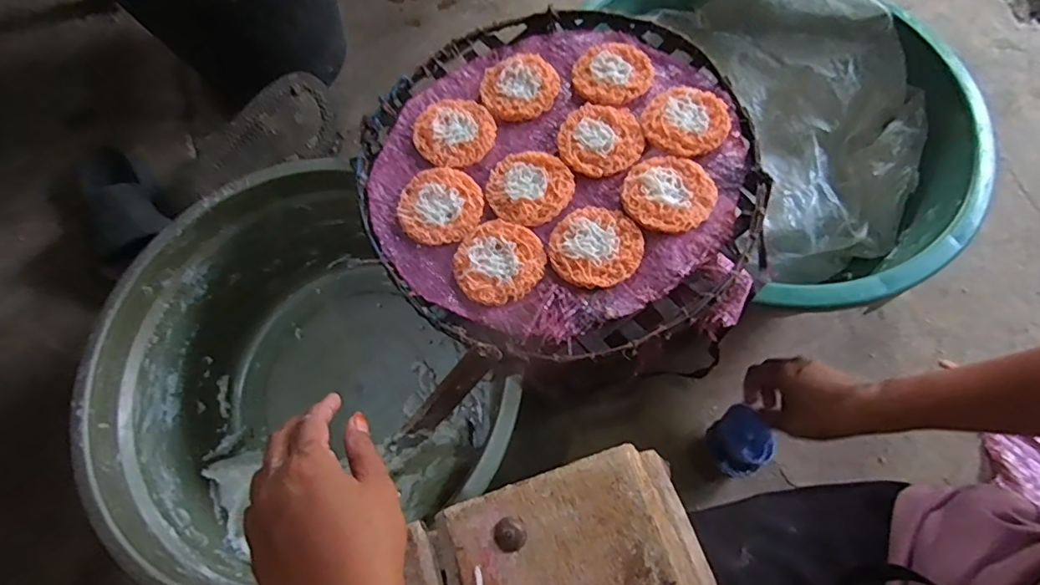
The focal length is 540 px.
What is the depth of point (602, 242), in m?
0.471
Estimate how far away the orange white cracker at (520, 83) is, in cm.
56.1
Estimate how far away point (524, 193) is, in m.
0.508
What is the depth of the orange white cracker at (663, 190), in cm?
48.6
